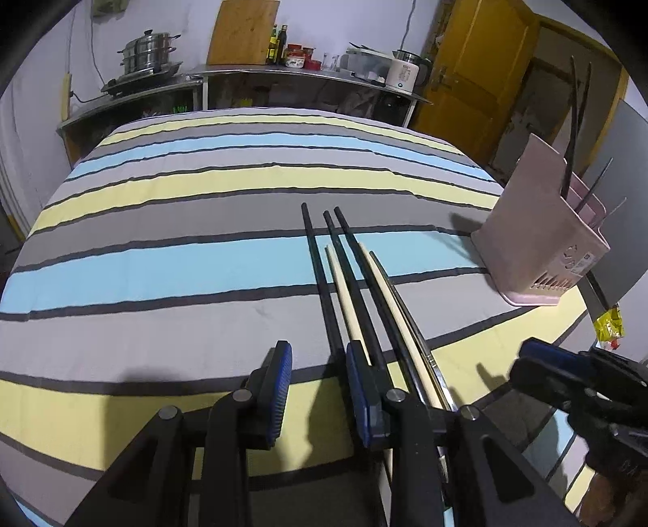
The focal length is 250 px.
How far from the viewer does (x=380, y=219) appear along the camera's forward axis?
0.690 feet

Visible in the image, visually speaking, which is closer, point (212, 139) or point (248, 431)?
point (248, 431)

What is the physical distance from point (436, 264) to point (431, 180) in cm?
17.3

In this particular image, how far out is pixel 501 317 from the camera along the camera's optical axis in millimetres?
171

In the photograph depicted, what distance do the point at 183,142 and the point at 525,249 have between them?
0.397 m

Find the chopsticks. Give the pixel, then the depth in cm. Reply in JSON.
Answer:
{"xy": [357, 292], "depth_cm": 15.8}

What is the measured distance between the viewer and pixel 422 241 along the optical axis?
0.204 meters

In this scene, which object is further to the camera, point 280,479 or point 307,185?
point 307,185

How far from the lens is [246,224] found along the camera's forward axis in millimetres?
177

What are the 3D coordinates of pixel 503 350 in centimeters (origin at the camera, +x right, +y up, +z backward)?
(14.2, -5.3, -15.1)

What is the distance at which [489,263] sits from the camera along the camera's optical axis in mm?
210

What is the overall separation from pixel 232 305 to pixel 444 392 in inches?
5.28

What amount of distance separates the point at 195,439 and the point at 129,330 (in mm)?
90

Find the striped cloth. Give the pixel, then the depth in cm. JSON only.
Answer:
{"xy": [162, 275], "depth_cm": 13.7}

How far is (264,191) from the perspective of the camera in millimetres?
204

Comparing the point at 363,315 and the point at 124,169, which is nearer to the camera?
the point at 363,315

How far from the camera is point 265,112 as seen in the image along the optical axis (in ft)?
1.154

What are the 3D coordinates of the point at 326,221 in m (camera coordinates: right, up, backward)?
(0.004, 0.049, -0.193)

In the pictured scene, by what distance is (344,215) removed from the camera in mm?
203
